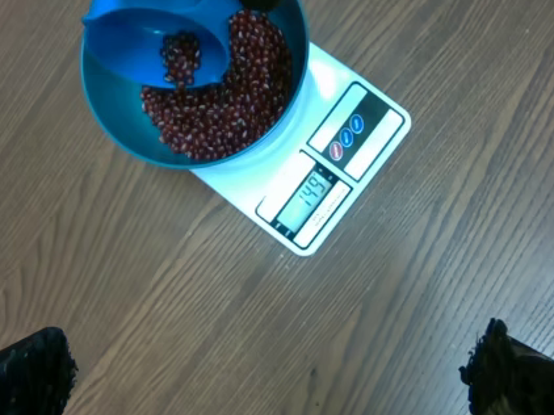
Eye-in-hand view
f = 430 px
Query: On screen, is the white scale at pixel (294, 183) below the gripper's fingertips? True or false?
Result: False.
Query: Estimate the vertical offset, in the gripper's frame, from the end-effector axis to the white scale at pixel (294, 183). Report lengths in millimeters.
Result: Down: 74 millimeters.
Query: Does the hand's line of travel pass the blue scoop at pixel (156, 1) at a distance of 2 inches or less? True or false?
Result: False.
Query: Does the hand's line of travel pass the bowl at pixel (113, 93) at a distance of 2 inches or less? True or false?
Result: False.
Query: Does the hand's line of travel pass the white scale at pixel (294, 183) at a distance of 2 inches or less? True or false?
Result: False.
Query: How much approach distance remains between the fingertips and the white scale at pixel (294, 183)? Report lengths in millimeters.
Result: 263 millimeters.
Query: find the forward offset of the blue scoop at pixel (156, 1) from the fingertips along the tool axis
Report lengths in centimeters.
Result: 17.9 centimeters.
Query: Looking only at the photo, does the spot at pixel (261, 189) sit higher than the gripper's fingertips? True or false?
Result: True.
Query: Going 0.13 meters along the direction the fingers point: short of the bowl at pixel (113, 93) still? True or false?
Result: True.
